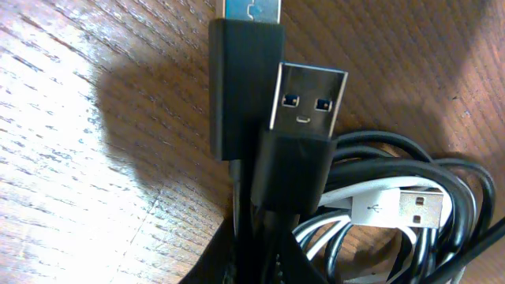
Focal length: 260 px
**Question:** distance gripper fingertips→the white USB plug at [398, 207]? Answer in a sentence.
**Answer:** The white USB plug at [398, 207] is located 54 mm from the end effector's fingertips.

